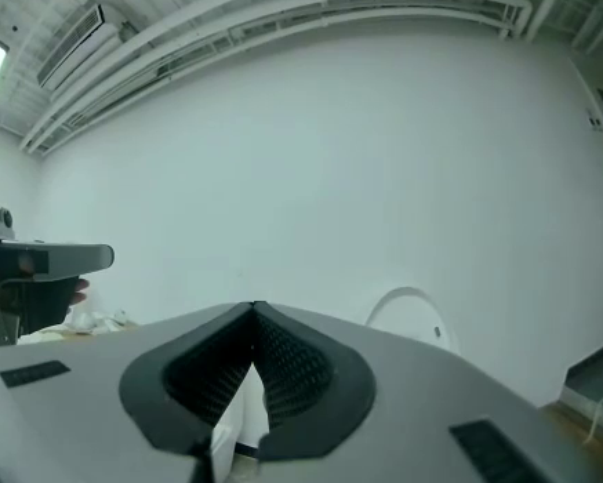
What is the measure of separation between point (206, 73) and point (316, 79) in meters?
0.907

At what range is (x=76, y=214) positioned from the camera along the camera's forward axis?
127.0 cm

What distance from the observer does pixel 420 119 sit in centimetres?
90.9

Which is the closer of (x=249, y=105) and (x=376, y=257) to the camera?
(x=376, y=257)

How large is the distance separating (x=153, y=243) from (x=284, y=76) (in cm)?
134.9

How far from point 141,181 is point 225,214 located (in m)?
0.787

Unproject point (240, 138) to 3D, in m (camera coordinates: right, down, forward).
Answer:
(-0.331, -0.584, 1.049)

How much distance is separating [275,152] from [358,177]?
1.427 ft

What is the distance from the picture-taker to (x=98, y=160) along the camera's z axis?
1.278m

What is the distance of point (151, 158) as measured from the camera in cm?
115.1

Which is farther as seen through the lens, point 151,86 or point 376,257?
point 151,86

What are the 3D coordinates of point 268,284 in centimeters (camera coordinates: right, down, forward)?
(-14.7, 20.3, 96.1)

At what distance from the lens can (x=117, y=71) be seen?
0.874 metres

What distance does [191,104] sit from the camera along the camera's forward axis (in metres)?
1.142

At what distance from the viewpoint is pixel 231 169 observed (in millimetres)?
1041

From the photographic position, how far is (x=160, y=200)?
1.100 meters

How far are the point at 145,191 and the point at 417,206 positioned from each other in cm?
159.8

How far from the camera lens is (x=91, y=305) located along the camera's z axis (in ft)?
3.728

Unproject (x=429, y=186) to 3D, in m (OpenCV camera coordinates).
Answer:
(0.588, -0.221, 0.887)

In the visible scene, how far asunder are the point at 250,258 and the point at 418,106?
1.157 metres
